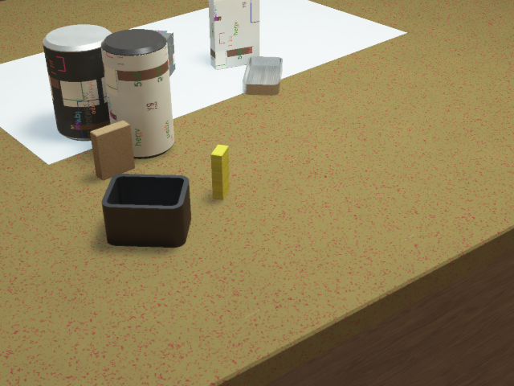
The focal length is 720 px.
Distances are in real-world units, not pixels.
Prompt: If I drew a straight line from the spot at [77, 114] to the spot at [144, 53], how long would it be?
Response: ~0.125 meters

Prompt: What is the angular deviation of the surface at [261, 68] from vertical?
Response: ~88°

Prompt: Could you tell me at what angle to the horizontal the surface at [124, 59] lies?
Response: ~90°

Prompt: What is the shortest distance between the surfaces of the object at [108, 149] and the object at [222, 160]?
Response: ~0.098 meters

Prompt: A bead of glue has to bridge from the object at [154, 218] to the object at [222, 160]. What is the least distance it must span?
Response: ~0.034 meters

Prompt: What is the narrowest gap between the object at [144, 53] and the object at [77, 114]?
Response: ~0.010 meters

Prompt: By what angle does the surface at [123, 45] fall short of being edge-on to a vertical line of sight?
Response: ~89°

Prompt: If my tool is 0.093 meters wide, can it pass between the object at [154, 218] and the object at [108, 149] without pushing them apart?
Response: nope

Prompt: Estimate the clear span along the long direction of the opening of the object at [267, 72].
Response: ~0.088 meters

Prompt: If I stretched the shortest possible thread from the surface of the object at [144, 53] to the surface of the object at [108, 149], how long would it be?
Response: ~0.007 meters

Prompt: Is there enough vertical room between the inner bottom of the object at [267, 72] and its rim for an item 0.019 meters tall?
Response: nope

